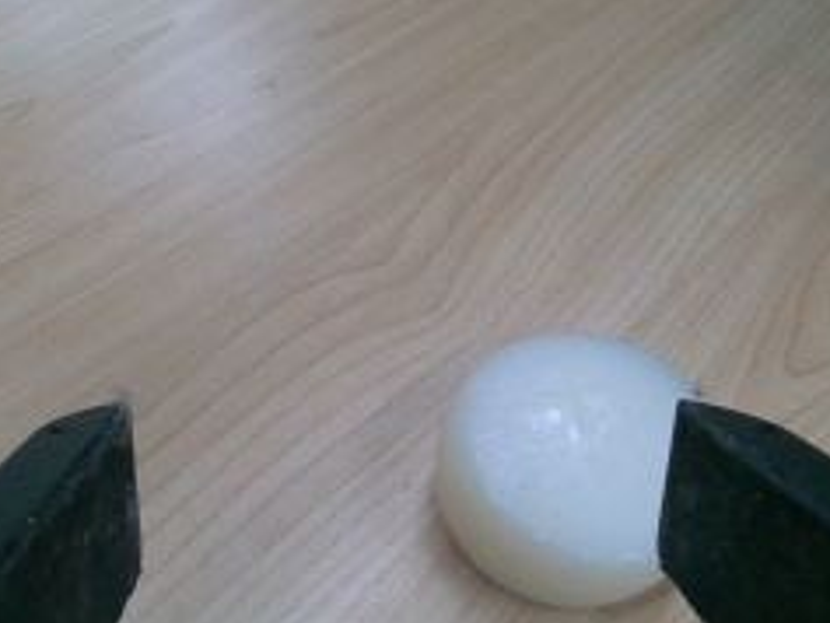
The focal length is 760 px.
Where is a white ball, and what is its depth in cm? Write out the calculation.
Position in the image: (555, 435)
Opposite edges: (535, 597), (581, 335)
Size in pixels = √((581 − 535)² + (597 − 335)²) = 266 px
Physical size ≈ 6.4 cm
Depth = focal length × physical size ÷ size in pixels = 760 × 6.4 ÷ 266 = 18.3 cm
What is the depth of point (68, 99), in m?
0.30
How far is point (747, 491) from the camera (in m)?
0.08
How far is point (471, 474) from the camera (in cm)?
17.2
